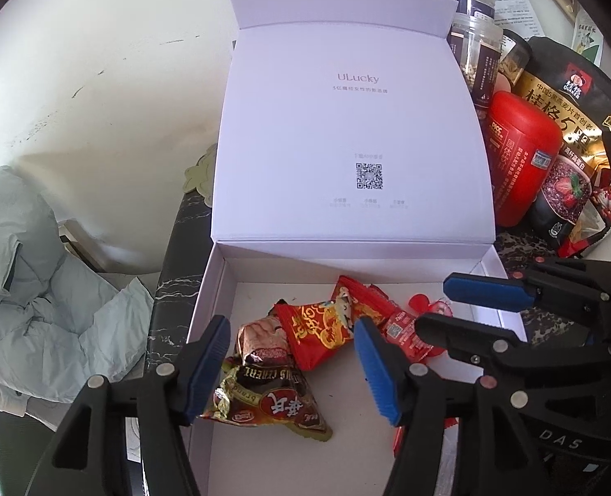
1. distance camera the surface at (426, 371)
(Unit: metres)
0.072 m
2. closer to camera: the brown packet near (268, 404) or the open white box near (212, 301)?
the brown packet
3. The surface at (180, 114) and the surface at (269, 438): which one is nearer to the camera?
the surface at (269, 438)
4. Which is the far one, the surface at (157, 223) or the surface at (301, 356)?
the surface at (157, 223)
